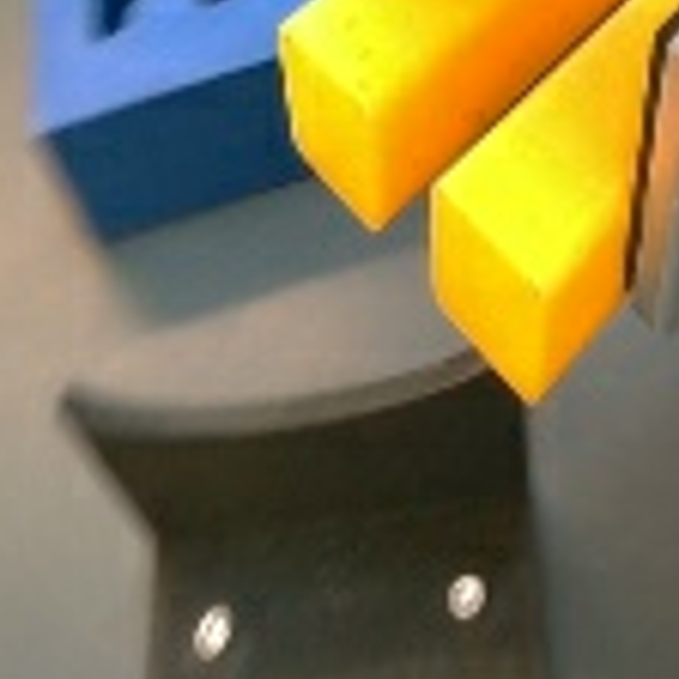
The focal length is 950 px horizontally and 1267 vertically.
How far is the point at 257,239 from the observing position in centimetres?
36.0

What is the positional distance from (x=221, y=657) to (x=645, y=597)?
0.128 meters

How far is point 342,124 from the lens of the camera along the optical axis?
0.143 meters

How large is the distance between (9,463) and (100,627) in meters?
0.060

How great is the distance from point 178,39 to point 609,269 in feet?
0.787

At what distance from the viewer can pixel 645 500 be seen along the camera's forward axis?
11.41 inches

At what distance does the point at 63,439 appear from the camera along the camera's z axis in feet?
1.124

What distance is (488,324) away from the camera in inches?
5.20

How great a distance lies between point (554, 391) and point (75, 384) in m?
0.168

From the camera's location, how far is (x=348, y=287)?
1.127ft

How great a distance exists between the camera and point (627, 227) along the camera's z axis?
0.412 feet

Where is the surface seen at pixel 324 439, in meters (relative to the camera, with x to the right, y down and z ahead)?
(-0.003, 0.021, 0.266)

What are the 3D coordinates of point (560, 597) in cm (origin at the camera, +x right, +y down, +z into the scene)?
(6.8, 5.9, 28.4)

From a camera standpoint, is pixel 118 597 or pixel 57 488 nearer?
pixel 118 597

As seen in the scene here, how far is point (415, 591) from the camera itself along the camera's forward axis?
287 millimetres

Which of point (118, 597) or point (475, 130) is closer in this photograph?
point (475, 130)

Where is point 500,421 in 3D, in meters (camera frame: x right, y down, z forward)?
(0.045, 0.017, 0.261)

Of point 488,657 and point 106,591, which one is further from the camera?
point 106,591

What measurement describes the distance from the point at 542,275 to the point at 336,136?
0.042 metres

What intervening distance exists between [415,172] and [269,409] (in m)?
0.125

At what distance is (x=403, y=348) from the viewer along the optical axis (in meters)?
0.330

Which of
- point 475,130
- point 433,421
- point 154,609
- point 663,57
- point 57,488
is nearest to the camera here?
point 663,57

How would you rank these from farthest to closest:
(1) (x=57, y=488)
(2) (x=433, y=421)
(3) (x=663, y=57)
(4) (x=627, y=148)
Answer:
(1) (x=57, y=488), (2) (x=433, y=421), (4) (x=627, y=148), (3) (x=663, y=57)
